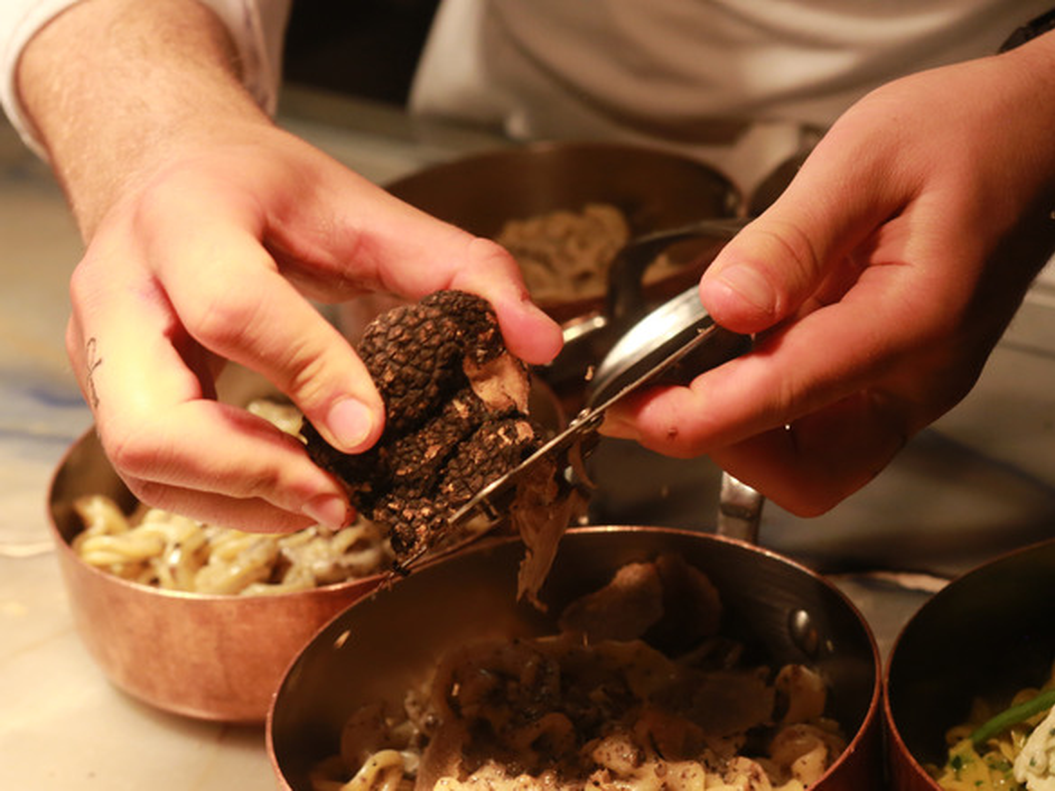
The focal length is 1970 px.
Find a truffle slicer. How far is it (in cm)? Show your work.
Location: (611, 383)
Edges: (409, 564), (709, 315)
Span in the image = sqrt((709 - 409)^2 + (564 - 315)^2) = 390 px
Real span ≈ 10.9 cm
Depth = focal length * real span / span in the image = 1970 * 10.9 / 390 = 55.1 cm
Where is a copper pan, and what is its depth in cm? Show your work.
Location: (190, 625)
Edges: (74, 614), (562, 419)
Span in the image = sqrt((562 - 74)^2 + (614 - 419)^2) = 526 px
Real span ≈ 16.8 cm
Depth = focal length * real span / span in the image = 1970 * 16.8 / 526 = 62.9 cm
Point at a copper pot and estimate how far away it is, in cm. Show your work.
Location: (575, 188)
Edges: (387, 185), (741, 206)
Span in the image = sqrt((741 - 387)^2 + (206 - 185)^2) = 355 px
Real span ≈ 15.6 cm
Depth = focal length * real span / span in the image = 1970 * 15.6 / 355 = 86.6 cm
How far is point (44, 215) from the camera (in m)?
0.96
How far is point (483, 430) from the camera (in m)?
0.55
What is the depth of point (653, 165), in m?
0.87
